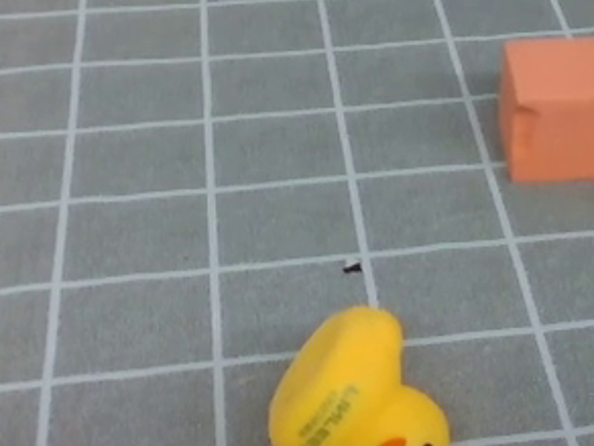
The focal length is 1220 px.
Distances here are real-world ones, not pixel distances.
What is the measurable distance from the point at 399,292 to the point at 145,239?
3.52 inches

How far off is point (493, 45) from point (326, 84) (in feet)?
0.24

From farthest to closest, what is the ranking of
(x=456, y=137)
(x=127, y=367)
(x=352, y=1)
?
(x=352, y=1) > (x=456, y=137) > (x=127, y=367)

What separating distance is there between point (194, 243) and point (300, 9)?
14.6 centimetres

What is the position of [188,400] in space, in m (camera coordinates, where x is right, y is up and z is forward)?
(-0.032, -0.052, 0.370)

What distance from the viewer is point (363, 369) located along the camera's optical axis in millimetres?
320

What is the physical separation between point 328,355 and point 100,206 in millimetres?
141

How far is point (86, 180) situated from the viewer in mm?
448

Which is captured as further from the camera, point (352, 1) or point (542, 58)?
point (352, 1)

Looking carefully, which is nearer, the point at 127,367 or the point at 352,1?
the point at 127,367

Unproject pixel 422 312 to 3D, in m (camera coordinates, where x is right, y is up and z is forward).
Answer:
(0.040, -0.029, 0.389)

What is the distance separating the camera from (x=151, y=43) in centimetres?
50.9

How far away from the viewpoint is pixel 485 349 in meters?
0.38

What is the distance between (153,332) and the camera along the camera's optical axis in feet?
1.28

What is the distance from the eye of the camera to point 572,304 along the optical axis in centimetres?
38.7

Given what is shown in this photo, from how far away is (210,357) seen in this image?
0.38 m

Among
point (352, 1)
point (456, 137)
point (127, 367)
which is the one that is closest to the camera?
point (127, 367)

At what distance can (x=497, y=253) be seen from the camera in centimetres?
40.6

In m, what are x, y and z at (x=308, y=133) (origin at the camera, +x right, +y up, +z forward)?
(0.004, 0.034, 0.460)

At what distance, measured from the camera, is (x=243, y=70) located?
0.49 meters

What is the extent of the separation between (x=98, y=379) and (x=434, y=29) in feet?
0.71

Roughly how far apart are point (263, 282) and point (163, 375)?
0.05 meters
